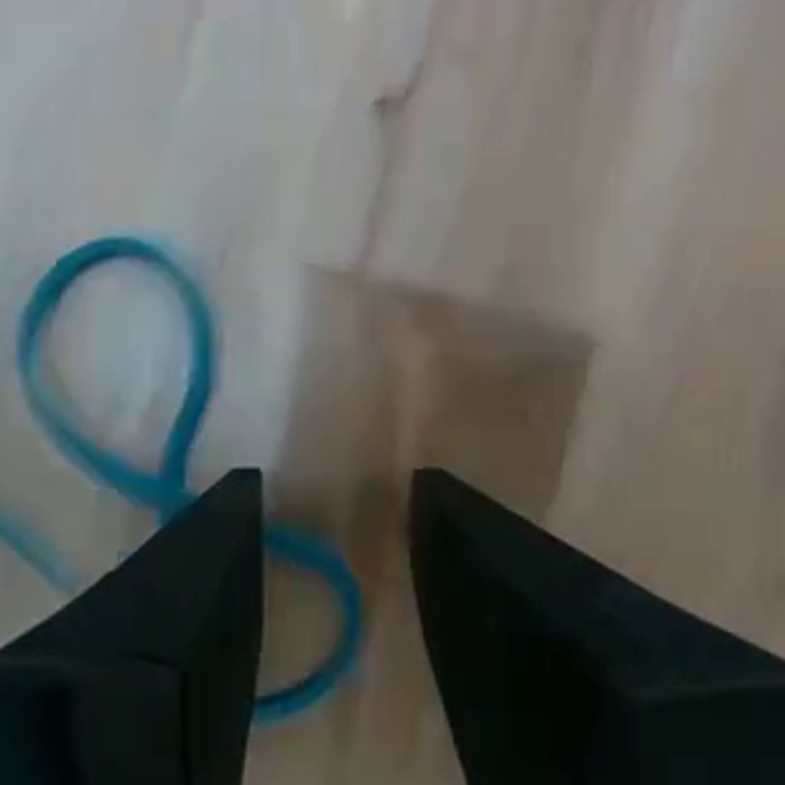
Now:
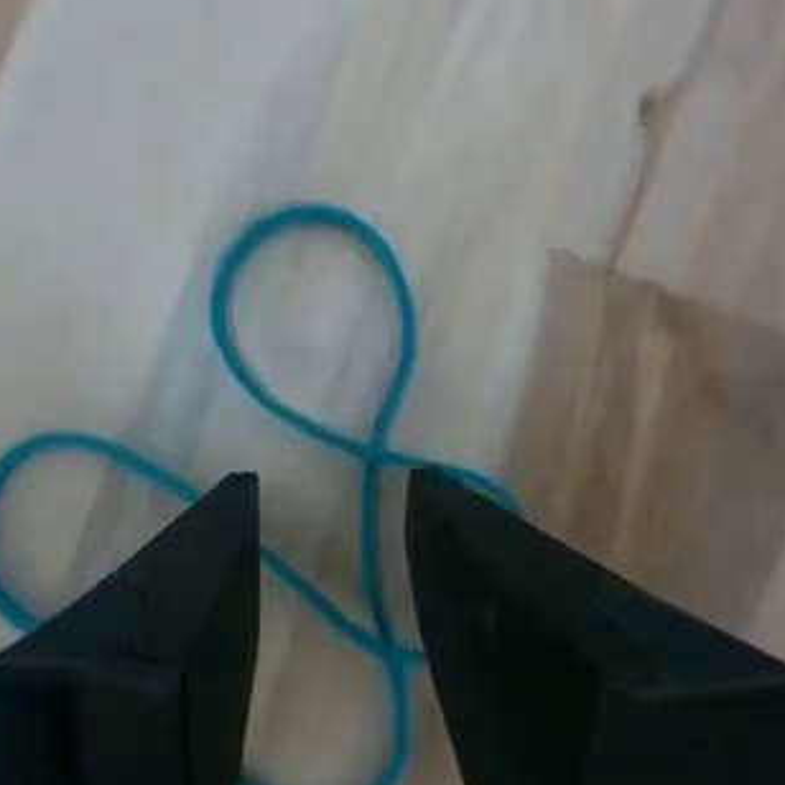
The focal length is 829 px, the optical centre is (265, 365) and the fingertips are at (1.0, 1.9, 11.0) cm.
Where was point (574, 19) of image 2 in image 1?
[308, 25]
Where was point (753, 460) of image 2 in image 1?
[512, 451]
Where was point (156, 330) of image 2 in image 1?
out of view
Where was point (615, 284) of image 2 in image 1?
[369, 290]
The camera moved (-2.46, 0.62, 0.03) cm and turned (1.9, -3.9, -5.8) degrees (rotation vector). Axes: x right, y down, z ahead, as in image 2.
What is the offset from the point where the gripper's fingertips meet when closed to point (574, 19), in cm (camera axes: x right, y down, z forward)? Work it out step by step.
Match in image 1: (308, 25)
Lens distortion: small
Without the rotation = (308, 25) rotated by (-1.9, 3.9, 5.8) degrees = (397, 63)
Shift in x = 397 - 574 = -177 px
Pixels from centre = 397 - 265 = 132 px
Depth = (focal length * move right - pixels from centre * move ahead) / shift = (829 * (-2.46) - 132 * 0.03) / (-177) = (-2039.34 - 3.96) / (-177) = -2043.3 / (-177) = 11.5 cm
Right of the camera = (x - centre x) * depth / focal length = (574 - 265) * 11.5 / 829 = 4.3 cm
Down from the camera = (y - centre y) * depth / focal length = (19 - 365) * 11.5 / 829 = -4.8 cm
From the fingertips = (right, down, depth) - fingertips = (4.3, -4.8, 11.5) - (1.0, 1.9, 11.0) = (3.3, -6.7, 0.5) cm
Between the fingers? no
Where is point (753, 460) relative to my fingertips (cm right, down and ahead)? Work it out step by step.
Match in image 1: (512, 451)
Lens distortion: small
Without the rotation = (512, 451) rotated by (-1.9, 3.9, 5.8) degrees = (564, 509)
Shift in x = 564 - 753 = -189 px
Pixels from centre = 564 - 265 = 299 px
Depth = (focal length * move right - pixels from centre * move ahead) / shift = (829 * (-2.46) - 299 * 0.03) / (-189) = (-2039.34 - 8.97) / (-189) = -2048.31 / (-189) = 10.8 cm
Right of the camera = (x - centre x) * depth / focal length = (753 - 265) * 10.8 / 829 = 6.4 cm
Down from the camera = (y - centre y) * depth / focal length = (460 - 365) * 10.8 / 829 = 1.2 cm
From the fingertips = (right, down, depth) - fingertips = (6.4, 1.2, 10.8) - (1.0, 1.9, 11.0) = (5.4, -0.7, -0.2) cm
Between the fingers? no
